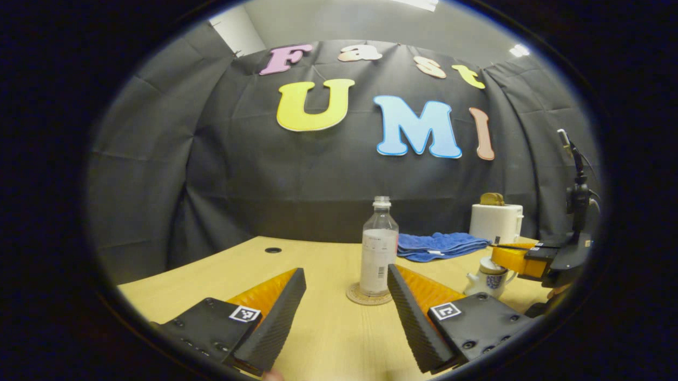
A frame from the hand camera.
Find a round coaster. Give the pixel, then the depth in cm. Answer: 368,295, 26.2 cm
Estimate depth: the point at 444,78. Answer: around 60.3 cm
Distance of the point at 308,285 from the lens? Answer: around 32.0 cm
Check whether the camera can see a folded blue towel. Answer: yes
